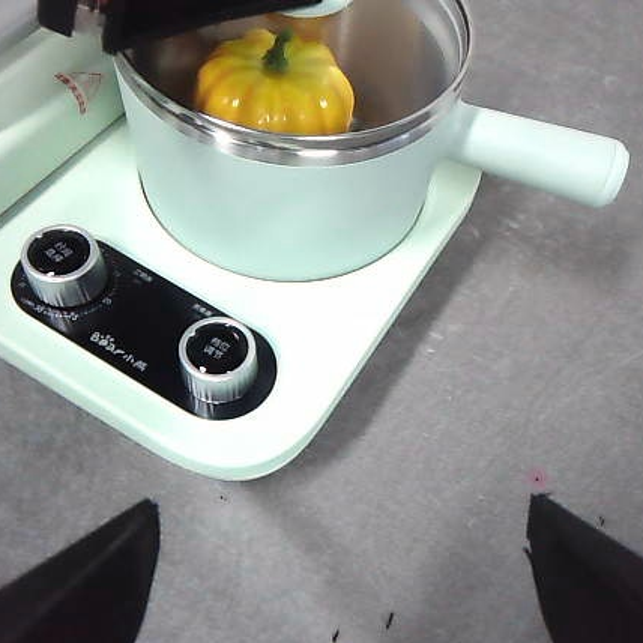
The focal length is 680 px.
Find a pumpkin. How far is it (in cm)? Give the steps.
Pixel: (277, 84)
Edges: (197, 74), (351, 87)
Span in pixels = sqrt((351 - 197)^2 + (87 - 74)^2) = 155 px
Physical span ≈ 7.7 cm
Depth = focal length * physical span / span in pixels = 680 * 7.7 / 155 = 33.8 cm
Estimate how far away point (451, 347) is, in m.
0.395
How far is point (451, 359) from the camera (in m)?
0.392
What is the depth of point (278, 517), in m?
0.333
